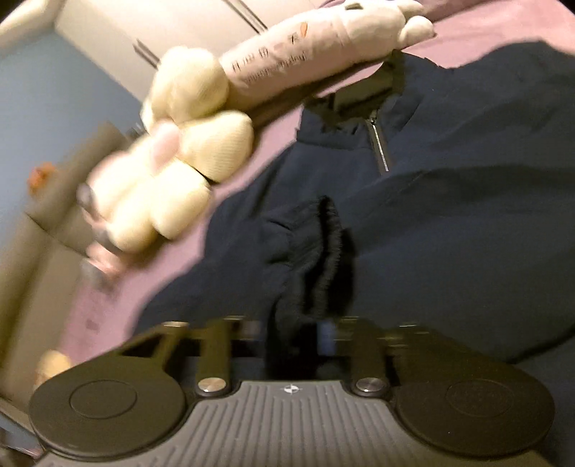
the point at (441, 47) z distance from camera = 28.8 cm
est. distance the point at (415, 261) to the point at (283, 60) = 45.1 cm
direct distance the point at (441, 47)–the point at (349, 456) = 48.2 cm
